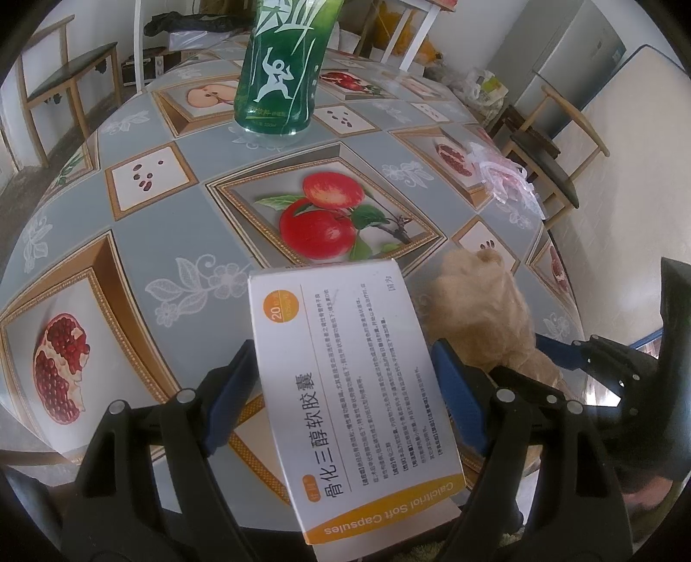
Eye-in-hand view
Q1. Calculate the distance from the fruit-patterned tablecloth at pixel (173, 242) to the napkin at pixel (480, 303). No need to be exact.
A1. 0.18m

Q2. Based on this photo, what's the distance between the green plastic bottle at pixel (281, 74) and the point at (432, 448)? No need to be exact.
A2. 0.23m

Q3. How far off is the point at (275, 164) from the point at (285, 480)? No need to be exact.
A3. 0.20m

